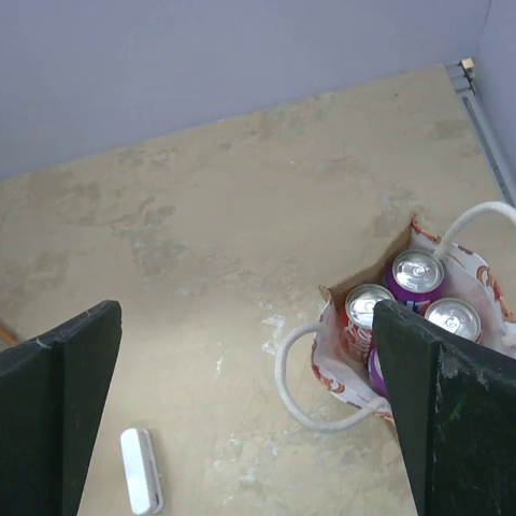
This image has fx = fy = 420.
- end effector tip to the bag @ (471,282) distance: 378 millimeters
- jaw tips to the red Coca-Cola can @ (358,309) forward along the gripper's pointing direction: 169 millimeters
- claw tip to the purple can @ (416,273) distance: 365 millimeters
